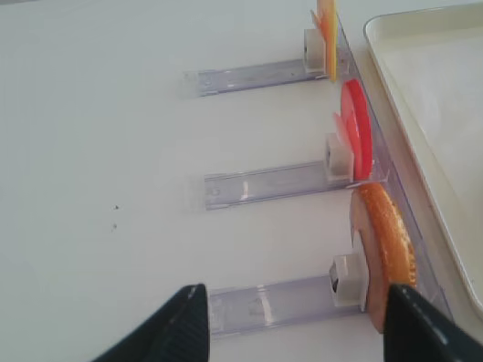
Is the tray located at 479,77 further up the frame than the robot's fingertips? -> Yes
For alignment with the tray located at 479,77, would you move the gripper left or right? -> Right
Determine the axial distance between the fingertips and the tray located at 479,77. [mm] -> 377 mm
